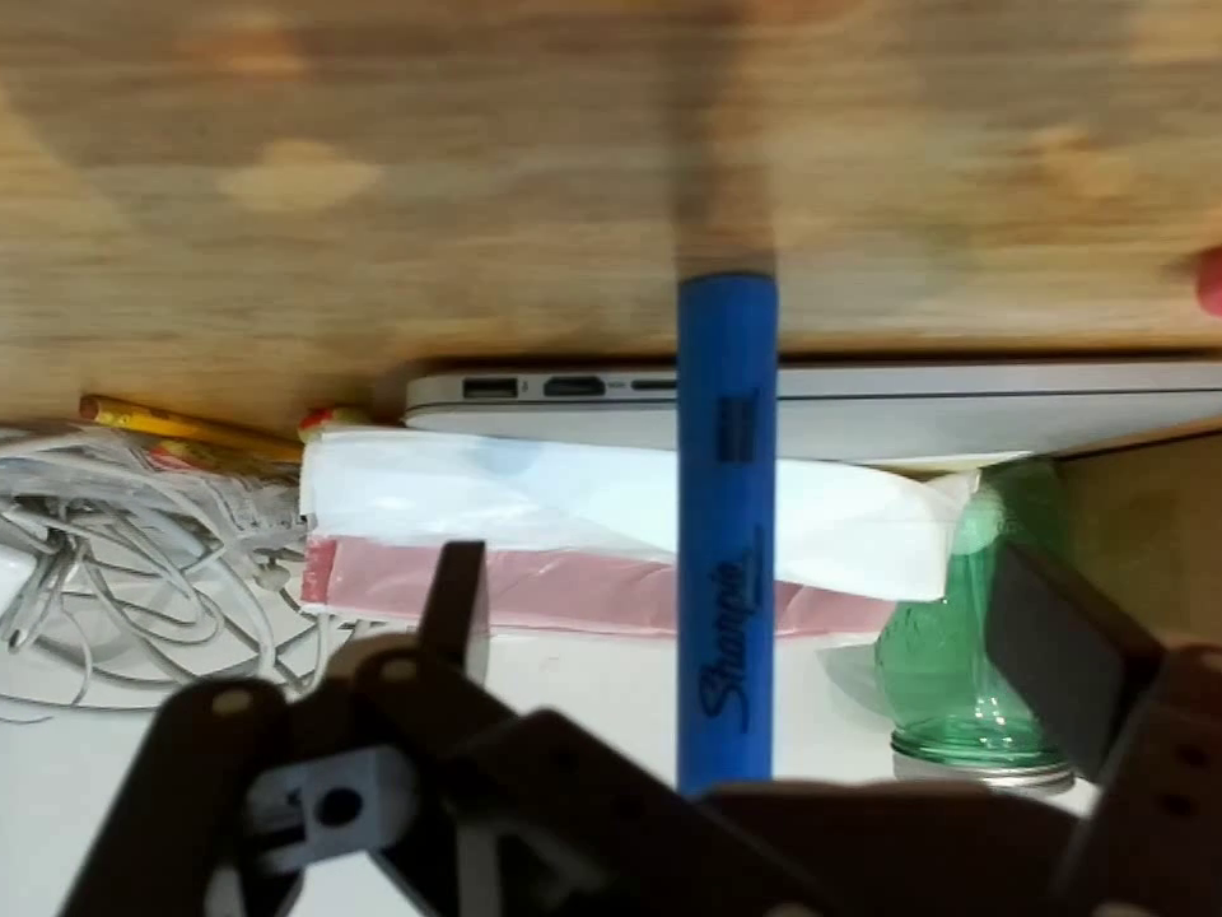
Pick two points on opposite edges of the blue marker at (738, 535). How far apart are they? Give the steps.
Actual size ≈ 1.6 cm
Edges: (679, 535), (773, 535)
Size in pixels = 773 − 679 = 94 px
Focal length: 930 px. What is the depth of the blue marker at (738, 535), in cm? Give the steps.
Depth = focal length × actual size ÷ size in pixels = 930 × 1.6 ÷ 94 = 15.8 cm
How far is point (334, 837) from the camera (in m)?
0.12
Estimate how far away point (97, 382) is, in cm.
24.1
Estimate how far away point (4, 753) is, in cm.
48.7
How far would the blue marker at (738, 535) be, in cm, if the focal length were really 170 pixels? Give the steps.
Depth = focal length × actual size ÷ size in pixels = 170 × 1.6 ÷ 94 = 2.9 cm
